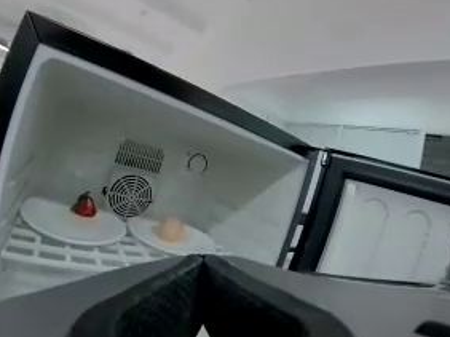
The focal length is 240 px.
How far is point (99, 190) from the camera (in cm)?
39.8
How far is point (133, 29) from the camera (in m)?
3.707
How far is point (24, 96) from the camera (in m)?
0.164
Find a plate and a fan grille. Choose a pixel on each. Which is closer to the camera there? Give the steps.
Plate: at (51, 219), depth ≈ 28.3 cm
Fan grille: at (130, 195), depth ≈ 41.2 cm
Comparison: 28.3 < 41.2
Closer: plate
